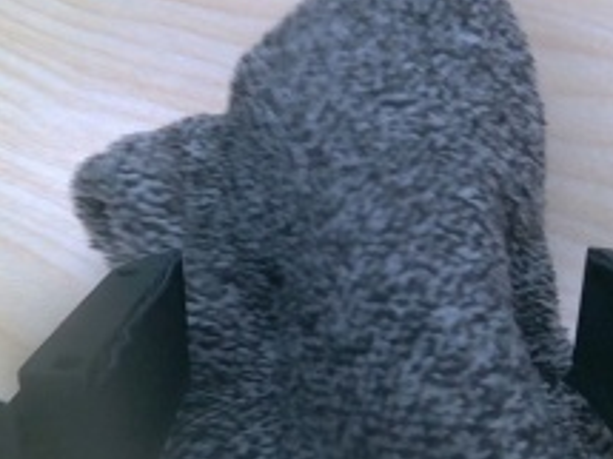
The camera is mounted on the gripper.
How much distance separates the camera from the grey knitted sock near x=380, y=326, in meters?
0.072 meters

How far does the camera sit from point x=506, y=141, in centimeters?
8.6 centimeters

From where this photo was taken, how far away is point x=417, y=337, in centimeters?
6.9 centimeters

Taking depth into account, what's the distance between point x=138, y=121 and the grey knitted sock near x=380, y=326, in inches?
4.1 inches

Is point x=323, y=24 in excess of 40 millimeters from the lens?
yep

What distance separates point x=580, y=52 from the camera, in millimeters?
150 millimeters

